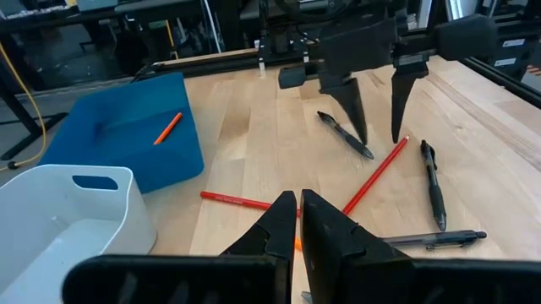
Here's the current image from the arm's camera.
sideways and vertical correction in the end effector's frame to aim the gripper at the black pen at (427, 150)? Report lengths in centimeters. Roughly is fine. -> right by 18, down by 5
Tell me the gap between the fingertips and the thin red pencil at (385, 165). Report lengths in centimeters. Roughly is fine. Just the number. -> 26
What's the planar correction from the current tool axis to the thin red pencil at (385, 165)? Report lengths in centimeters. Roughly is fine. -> right by 13, down by 7
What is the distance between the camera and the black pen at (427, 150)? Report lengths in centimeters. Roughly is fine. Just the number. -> 33
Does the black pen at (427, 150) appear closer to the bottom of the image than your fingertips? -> no
